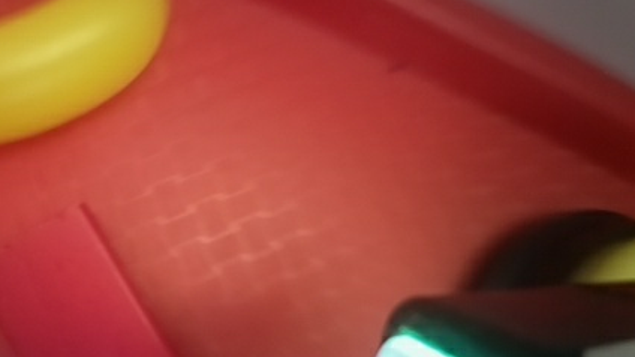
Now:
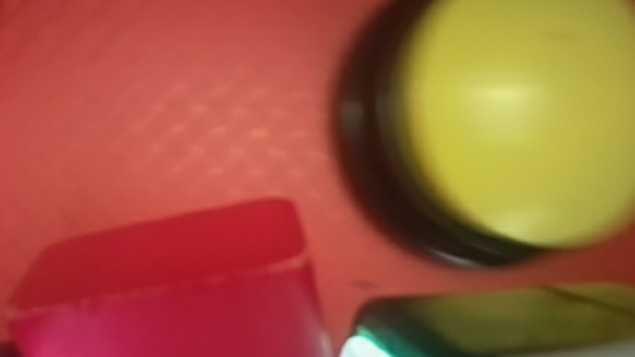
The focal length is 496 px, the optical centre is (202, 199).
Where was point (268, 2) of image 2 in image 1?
[415, 177]
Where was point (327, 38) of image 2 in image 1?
[460, 234]
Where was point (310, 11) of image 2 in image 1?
[452, 201]
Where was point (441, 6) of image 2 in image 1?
[610, 259]
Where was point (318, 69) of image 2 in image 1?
[443, 263]
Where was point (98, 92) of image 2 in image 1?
[214, 205]
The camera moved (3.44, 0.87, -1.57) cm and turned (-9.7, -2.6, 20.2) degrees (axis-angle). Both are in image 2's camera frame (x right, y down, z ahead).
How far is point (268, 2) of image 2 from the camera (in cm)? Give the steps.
Same point in image 1: (415, 177)
Lens distortion: small
Without the rotation = (415, 177) rotated by (9.7, 2.6, -20.2) degrees = (413, 10)
Shift in x = 413 - 268 = 145 px
Pixels from centre = 413 - 202 = 211 px
Depth = (focal length · move right - pixels from centre · move ahead) / shift = (496 · 3.44 - 211 · (-1.57)) / 145 = (1706.24 - (-331.27)) / 145 = 2037.51 / 145 = 14.1 cm
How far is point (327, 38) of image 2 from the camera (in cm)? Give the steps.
Same point in image 1: (460, 234)
Lens distortion: small
Without the rotation = (460, 234) rotated by (9.7, 2.6, -20.2) degrees = (475, 52)
Shift in x = 475 - 327 = 148 px
Pixels from centre = 475 - 202 = 273 px
Depth = (focal length · move right - pixels from centre · move ahead) / shift = (496 · 3.44 - 273 · (-1.57)) / 148 = (1706.24 - (-428.61)) / 148 = 2134.85 / 148 = 14.4 cm
